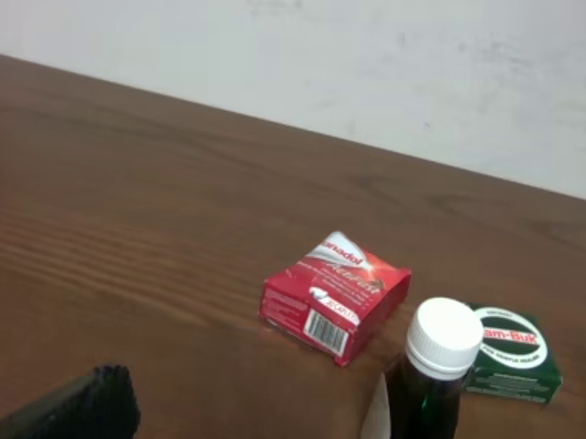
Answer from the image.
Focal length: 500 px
If the image were mirrored left-to-right, which side would the bottle seen at (x=411, y=416) be on relative to the green packet seen at (x=514, y=372), right or left?
right

Turning the picture a quarter turn counterclockwise, is the green packet seen at (x=514, y=372) then below or above the bottle seen at (x=411, y=416)?
above

Taking the top-left corner as the origin, which would have the minimum y pixel coordinate, the white cap seen at (x=445, y=326) or the bottle seen at (x=411, y=416)?
the white cap

Which side should I shove the white cap seen at (x=445, y=326) from, right or left, so it slides out of the frame across the closer side edge?
left

